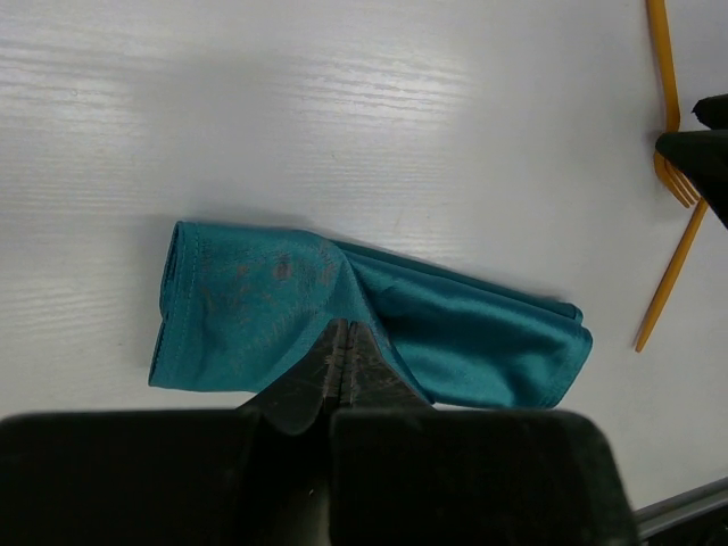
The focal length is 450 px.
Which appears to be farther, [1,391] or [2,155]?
[1,391]

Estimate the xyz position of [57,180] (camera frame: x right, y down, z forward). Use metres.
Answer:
(-0.121, -0.039, 0.172)

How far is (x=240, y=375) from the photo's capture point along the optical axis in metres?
0.21

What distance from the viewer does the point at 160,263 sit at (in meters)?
0.20

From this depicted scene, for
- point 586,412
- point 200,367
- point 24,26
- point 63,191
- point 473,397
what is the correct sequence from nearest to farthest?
point 24,26 < point 63,191 < point 200,367 < point 473,397 < point 586,412

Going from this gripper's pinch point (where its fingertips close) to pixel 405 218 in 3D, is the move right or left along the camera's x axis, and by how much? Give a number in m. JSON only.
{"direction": "right", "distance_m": 0.026}

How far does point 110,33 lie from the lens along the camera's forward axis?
16.3 cm

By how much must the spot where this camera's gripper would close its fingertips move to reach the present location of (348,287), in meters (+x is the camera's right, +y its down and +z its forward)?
(-0.003, -0.013, 0.060)

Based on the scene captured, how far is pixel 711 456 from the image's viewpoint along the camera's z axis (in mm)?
463

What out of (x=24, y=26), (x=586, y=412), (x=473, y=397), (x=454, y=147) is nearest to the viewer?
(x=24, y=26)

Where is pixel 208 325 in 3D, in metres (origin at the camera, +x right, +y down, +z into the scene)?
(-0.069, 0.020, 0.193)

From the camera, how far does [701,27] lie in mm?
262

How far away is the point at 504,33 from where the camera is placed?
0.718ft

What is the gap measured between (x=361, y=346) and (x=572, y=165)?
21.1 cm

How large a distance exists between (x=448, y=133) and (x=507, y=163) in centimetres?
4.3

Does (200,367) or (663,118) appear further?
(663,118)

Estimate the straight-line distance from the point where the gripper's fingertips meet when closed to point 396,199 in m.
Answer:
0.10

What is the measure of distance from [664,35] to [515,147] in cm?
11.2

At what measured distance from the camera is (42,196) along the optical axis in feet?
0.57

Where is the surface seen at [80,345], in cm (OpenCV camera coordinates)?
(-12.9, 2.9, 19.7)

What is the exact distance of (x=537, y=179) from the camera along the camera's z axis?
25.8 centimetres

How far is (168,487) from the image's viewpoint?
3.1cm

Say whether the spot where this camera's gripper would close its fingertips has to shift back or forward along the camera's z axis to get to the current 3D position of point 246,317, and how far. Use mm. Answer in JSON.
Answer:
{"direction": "forward", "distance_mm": 49}

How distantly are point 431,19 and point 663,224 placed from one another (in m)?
0.22

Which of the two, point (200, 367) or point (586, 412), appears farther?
point (586, 412)

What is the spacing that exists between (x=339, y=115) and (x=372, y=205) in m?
0.05

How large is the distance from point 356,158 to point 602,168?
16.1cm
